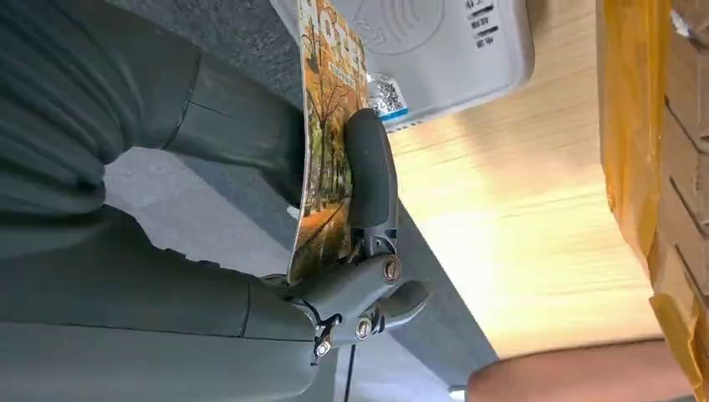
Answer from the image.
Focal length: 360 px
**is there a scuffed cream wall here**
no

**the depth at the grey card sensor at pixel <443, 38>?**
around 5.4 inches

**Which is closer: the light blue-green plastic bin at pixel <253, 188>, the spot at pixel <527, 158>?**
I don't see any light blue-green plastic bin in this image.

